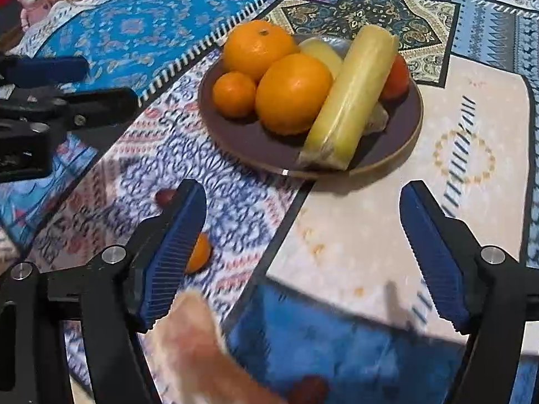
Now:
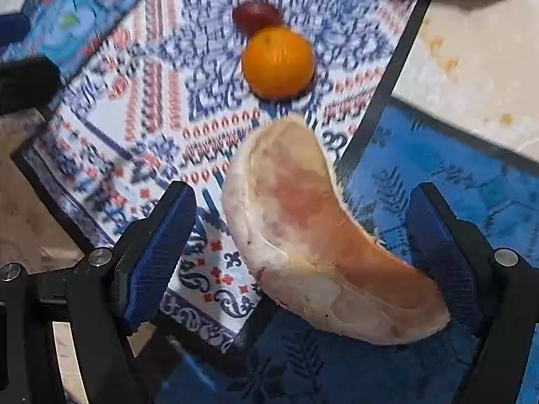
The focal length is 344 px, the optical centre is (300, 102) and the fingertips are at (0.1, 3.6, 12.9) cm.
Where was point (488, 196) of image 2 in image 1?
[338, 348]
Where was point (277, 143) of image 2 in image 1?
[178, 311]
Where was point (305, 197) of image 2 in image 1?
[195, 347]
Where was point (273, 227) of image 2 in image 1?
[173, 365]
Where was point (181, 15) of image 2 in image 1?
[120, 187]
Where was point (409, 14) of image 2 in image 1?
[289, 205]
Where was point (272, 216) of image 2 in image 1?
[173, 358]
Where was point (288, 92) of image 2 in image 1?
[192, 268]
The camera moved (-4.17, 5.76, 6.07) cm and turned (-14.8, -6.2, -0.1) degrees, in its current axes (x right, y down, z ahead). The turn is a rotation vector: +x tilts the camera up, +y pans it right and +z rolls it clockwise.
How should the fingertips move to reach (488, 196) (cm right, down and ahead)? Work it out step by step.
Match in image 1: (338, 348)
Lens distortion: too large to triangulate
Estimated depth: about 12.9 cm
Right of the camera: about 8.1 cm
Down from the camera: about 4.1 cm
Offset = (right, down, depth) - fingertips = (8.1, 4.1, 12.9) - (0.1, 3.6, 12.9) = (8.0, 0.5, 0.0) cm
Would the fingertips close on that exact spot? no
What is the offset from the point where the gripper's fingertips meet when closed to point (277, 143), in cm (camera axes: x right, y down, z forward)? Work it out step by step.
Match in image 1: (178, 311)
Lens distortion: too large to triangulate
Estimated depth: about 13.4 cm
Right of the camera = (x - centre x) * depth / focal length = (277 - 300) * 13.4 / 344 = -0.9 cm
Down from the camera = (y - centre y) * depth / focal length = (143 - 102) * 13.4 / 344 = 1.6 cm
Offset = (right, down, depth) - fingertips = (-0.9, 1.6, 13.4) - (0.1, 3.6, 12.9) = (-1.0, -2.0, 0.5) cm
Would the fingertips close on that exact spot? no
